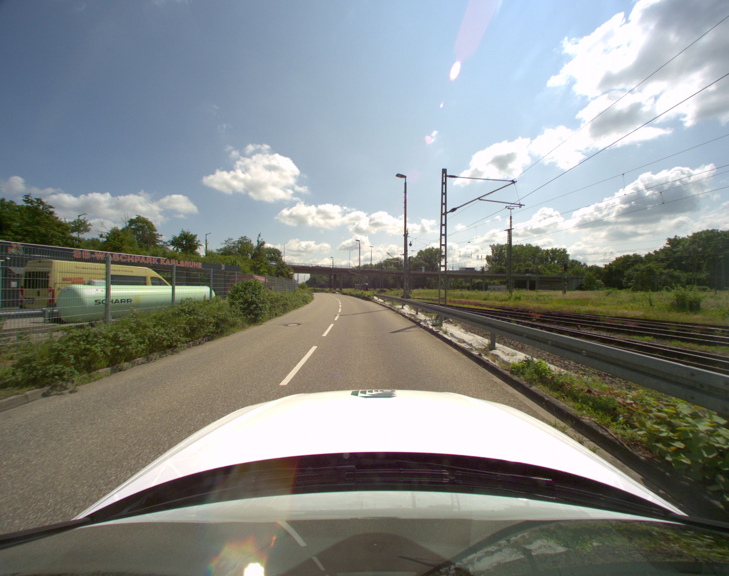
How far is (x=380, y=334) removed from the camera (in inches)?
350

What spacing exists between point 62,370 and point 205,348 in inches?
109

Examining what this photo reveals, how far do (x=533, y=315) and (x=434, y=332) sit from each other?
11.1 m

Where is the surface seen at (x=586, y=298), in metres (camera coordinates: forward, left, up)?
(29.12, -23.18, -1.31)

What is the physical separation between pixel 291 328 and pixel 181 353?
14.0ft

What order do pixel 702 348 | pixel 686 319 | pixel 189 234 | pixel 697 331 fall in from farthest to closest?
pixel 189 234 > pixel 686 319 > pixel 697 331 > pixel 702 348

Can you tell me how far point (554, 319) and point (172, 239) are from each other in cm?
7959

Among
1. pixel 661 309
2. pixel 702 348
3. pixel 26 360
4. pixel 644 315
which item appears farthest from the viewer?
pixel 661 309

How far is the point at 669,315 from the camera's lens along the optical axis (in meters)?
15.0

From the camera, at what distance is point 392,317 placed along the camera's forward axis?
13660 mm

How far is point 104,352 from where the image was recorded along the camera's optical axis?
5.07 m

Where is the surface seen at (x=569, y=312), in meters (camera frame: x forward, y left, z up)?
(19.45, -14.27, -1.81)

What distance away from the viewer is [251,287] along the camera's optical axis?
11.9 meters

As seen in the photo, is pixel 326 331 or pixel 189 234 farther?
pixel 189 234

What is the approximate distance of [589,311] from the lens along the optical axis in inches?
745

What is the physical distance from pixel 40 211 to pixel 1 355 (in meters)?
47.5

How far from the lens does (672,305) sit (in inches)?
684

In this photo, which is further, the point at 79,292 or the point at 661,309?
the point at 661,309

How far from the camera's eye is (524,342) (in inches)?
187

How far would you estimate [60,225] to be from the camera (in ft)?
116

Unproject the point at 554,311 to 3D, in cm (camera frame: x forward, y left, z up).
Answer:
(1983, -1342, -182)

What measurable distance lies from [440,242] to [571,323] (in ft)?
24.0

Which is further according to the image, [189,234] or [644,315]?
[189,234]
